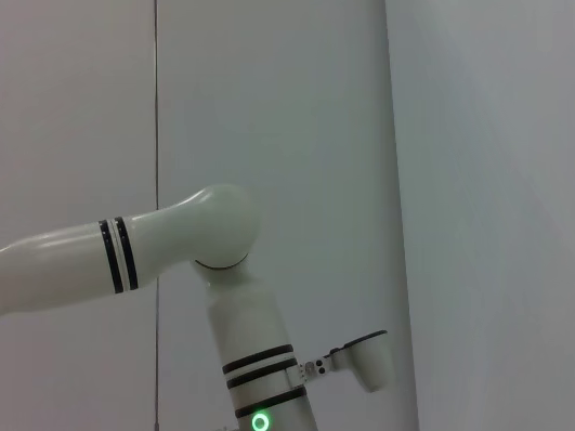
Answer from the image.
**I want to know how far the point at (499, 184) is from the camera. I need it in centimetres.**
It's about 79.1 centimetres away.

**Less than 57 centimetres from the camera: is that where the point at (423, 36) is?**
no

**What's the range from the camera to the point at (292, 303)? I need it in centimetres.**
Somewhere near 96.0 centimetres.

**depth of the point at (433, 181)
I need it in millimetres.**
928 millimetres or so.

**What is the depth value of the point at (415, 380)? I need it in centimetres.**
99.7 centimetres.

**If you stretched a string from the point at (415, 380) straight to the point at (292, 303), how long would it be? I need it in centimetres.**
Straight line: 22.8 centimetres.

